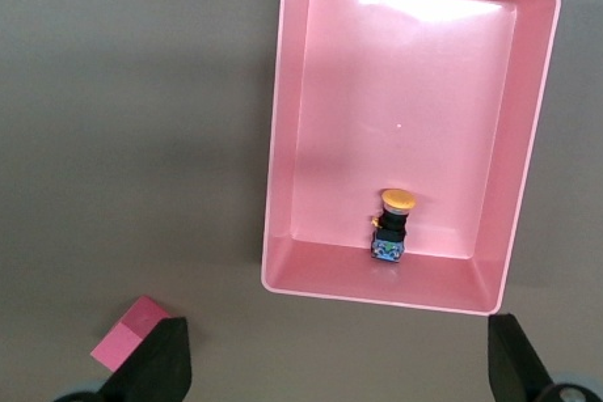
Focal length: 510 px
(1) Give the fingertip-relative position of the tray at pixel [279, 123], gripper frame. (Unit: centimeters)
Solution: Left 7.8 cm, up 3.4 cm, forward 34.5 cm
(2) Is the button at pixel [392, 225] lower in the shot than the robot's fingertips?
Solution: No
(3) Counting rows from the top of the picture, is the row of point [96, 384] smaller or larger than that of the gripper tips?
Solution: Larger
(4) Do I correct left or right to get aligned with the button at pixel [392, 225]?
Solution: Right
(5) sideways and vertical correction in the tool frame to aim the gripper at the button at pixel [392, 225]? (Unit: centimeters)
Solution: Right 3.6 cm, down 8.5 cm
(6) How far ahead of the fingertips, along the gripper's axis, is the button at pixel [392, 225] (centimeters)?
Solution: 39.7 cm
